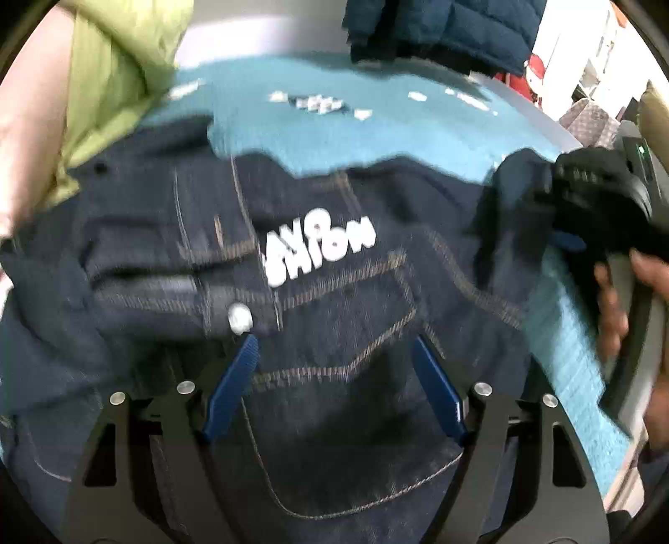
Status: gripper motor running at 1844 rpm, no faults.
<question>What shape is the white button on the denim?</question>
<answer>Round</answer>
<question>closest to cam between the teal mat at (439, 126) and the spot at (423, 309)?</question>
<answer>spot at (423, 309)</answer>
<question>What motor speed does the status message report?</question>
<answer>The status message reports a motor speed of 1844 rpm.</answer>
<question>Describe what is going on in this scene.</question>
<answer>A dark denim garment with white lettering is spread out on a teal surface. Black gripper fingers with blue pads are in the foreground, and another dark handheld device is held by a hand on the right. A person in yellow-green clothing is at the upper left, and a dark puffy garment lies at the top.</answer>
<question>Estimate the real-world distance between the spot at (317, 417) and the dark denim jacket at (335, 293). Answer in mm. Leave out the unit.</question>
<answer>73</answer>
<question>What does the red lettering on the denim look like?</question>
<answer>The lettering on the denim is white, not red, and it is in chunky capital letters.</answer>
